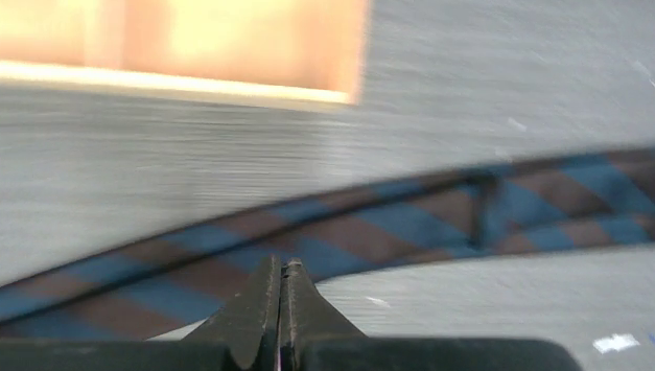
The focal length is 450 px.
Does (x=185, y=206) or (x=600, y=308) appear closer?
(x=185, y=206)

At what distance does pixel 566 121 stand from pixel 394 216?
4.85 inches

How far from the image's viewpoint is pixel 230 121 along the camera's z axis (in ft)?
0.831

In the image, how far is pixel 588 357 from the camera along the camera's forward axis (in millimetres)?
311

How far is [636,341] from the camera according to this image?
317 millimetres

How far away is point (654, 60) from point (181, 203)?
0.301 m

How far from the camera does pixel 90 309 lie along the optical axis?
243 millimetres

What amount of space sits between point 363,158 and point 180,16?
12.8 centimetres

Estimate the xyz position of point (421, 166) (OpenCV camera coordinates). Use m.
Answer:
(0.055, -0.011, 0.277)

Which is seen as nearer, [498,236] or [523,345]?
[523,345]

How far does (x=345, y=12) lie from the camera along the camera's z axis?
242mm

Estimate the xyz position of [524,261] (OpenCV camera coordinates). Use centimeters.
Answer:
(12.5, 4.9, 29.6)

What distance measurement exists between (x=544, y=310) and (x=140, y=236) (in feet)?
0.850

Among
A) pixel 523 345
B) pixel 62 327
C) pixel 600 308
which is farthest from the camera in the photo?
pixel 600 308

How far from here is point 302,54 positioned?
10.02 inches

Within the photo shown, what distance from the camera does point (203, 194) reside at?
25.4 centimetres

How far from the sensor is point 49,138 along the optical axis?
235 millimetres

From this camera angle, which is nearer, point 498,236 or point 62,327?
point 62,327

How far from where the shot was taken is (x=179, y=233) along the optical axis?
0.249 m

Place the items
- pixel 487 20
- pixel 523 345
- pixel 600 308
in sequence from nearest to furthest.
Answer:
pixel 523 345, pixel 487 20, pixel 600 308

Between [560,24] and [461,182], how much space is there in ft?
0.363

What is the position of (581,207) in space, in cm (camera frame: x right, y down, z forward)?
(15.8, 1.4, 29.6)

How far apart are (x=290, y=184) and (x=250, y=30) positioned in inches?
3.44
